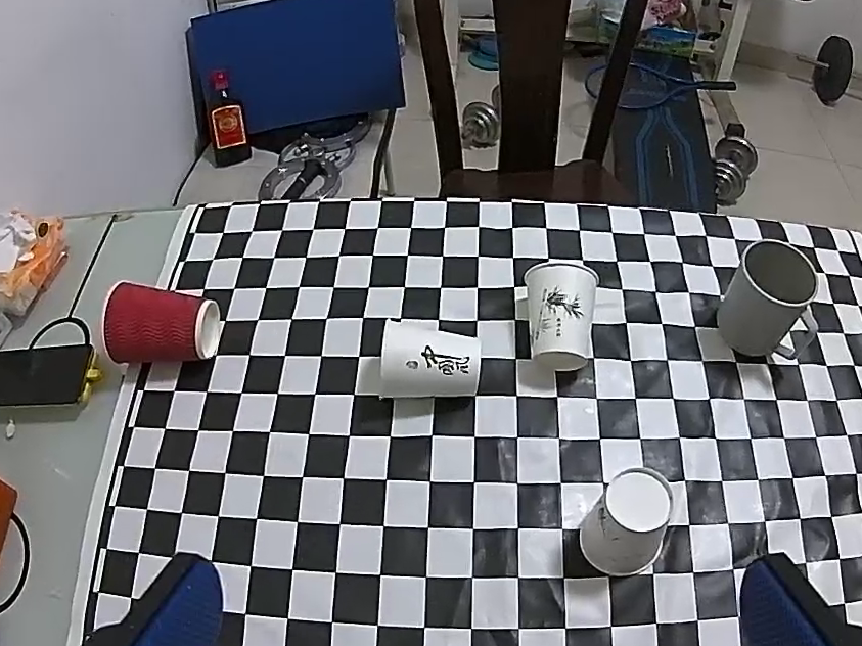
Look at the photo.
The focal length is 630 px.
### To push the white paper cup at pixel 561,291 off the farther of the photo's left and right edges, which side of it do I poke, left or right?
right

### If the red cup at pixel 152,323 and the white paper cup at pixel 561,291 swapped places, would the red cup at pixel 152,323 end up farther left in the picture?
no

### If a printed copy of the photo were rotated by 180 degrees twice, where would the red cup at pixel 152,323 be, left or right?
left

